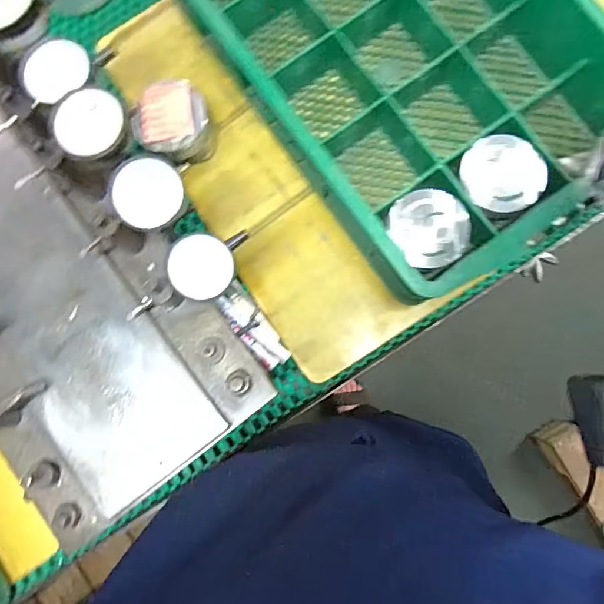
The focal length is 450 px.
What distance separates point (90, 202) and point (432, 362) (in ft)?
3.885

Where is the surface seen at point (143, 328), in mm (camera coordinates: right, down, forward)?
(-134, 23, 382)

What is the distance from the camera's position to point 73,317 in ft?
1.249

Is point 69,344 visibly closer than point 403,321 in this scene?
Yes

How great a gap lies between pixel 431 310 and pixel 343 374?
126mm

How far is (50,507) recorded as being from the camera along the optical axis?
0.371 meters

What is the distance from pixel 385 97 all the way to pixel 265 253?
215 mm

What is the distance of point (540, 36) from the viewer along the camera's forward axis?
20.28 inches

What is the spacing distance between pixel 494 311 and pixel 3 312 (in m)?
1.288

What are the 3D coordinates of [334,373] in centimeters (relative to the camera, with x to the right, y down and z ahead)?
(3.7, 8.3, 51.4)

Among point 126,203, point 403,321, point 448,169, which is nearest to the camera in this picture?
point 126,203

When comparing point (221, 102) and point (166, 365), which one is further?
point (221, 102)

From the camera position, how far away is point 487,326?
1.370 m

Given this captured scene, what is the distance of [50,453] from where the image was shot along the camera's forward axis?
1.251 ft

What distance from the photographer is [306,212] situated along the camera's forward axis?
1.773 ft

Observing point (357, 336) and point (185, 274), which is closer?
point (185, 274)

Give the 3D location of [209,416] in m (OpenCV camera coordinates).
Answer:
(-0.078, 0.097, 0.374)

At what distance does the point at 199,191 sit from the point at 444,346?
3.450 ft

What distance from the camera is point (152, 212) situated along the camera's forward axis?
0.351 m

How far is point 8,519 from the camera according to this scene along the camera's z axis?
0.512 meters

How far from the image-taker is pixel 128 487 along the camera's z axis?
367 mm

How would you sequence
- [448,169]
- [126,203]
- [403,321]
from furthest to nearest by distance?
[403,321], [448,169], [126,203]

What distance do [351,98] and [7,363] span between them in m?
0.467
